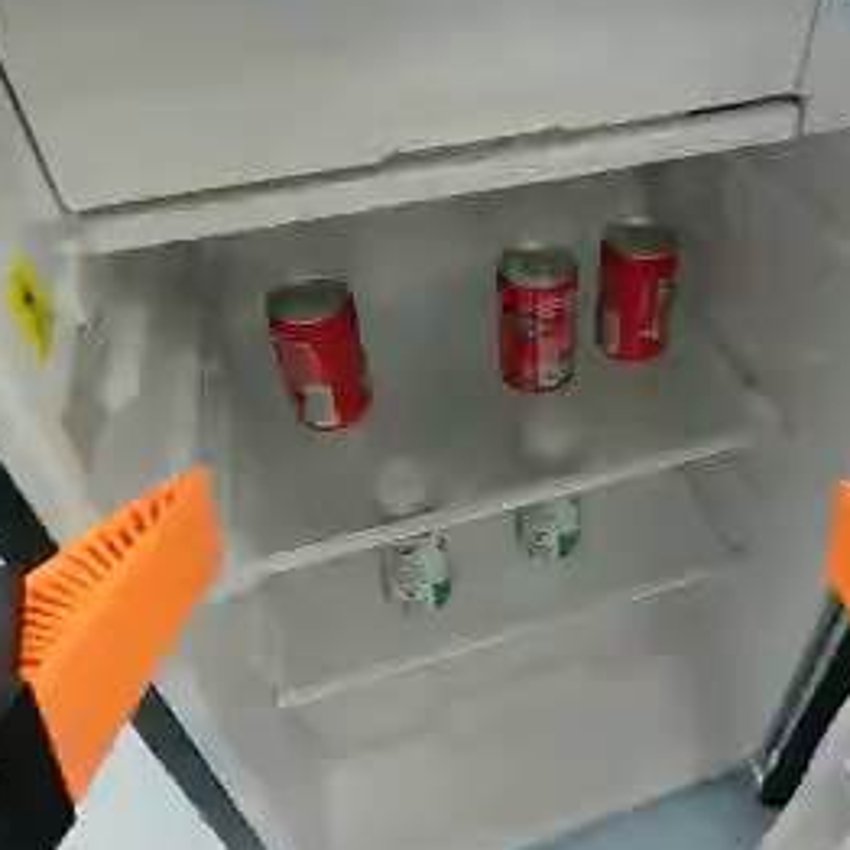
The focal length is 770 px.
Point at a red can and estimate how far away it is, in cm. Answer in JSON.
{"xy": [313, 316], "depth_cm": 49.7}
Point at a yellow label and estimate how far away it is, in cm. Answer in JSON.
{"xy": [30, 306], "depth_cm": 27.5}
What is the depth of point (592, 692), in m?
0.77
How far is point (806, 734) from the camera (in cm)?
63.8
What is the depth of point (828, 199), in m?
0.46
